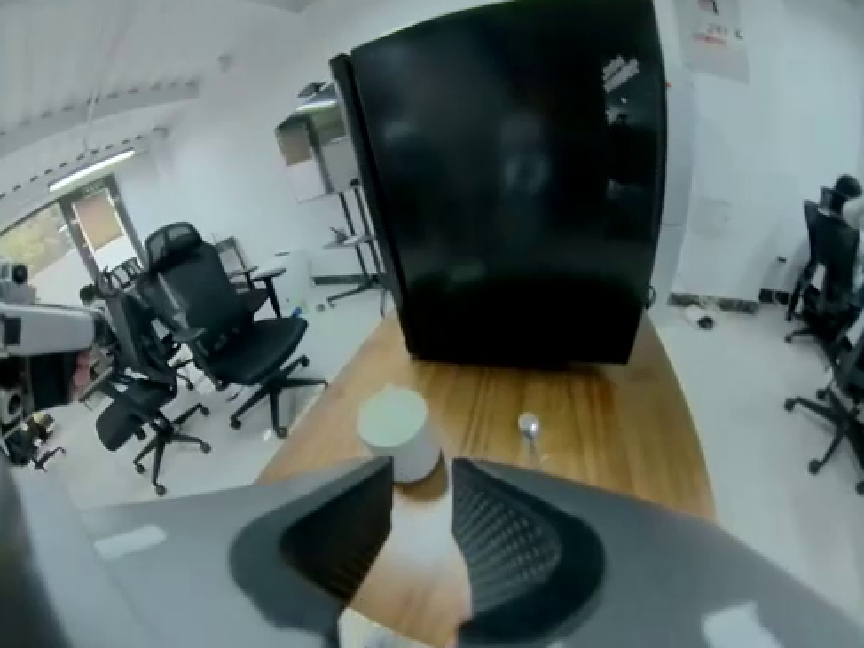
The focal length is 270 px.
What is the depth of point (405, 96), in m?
0.244
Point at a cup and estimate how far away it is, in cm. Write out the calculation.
Position in the image: (396, 432)
Endpoints: (370, 450), (430, 420)
Apparent span = sqrt((430 - 370)**2 + (450 - 420)**2) = 67 px
Real span ~ 7.0 cm
Distance from the camera = focal length * real span / apparent span = 270 * 7.0 / 67 = 28.2 cm
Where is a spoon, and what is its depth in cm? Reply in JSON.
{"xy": [527, 428], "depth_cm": 32.3}
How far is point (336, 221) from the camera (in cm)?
243.4
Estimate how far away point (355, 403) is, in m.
0.434
